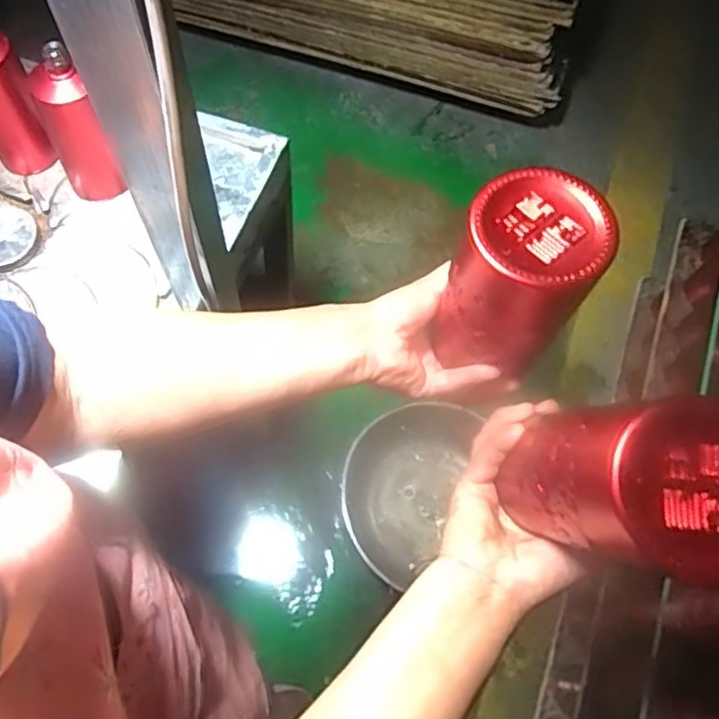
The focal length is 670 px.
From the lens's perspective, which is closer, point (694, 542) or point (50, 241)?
point (694, 542)

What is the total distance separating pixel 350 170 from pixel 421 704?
4.694ft

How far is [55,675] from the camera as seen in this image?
279 millimetres

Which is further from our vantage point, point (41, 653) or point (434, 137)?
point (434, 137)

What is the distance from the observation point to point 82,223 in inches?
31.22

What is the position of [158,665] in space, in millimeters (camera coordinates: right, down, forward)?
(-138, 206, 465)

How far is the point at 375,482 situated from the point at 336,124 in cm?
93.3

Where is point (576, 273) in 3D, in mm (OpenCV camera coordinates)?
(117, -49, 381)

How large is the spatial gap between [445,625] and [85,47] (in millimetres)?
393

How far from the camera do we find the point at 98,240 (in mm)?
787

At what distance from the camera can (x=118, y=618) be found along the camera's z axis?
43.5cm

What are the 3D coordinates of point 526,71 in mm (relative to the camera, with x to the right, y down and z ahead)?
(370, -648, 1487)

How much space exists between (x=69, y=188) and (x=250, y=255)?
256 millimetres

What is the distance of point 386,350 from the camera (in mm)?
490

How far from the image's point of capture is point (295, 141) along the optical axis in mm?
1683

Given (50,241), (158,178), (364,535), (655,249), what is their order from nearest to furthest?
(158,178)
(50,241)
(364,535)
(655,249)

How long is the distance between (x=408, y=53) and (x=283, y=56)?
0.347 m

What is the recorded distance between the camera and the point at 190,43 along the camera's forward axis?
165.5 cm

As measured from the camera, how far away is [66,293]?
76.3 centimetres

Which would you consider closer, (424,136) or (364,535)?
(364,535)

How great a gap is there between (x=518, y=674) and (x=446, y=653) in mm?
983

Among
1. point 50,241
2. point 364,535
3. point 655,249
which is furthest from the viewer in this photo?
point 655,249

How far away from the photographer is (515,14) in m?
1.374
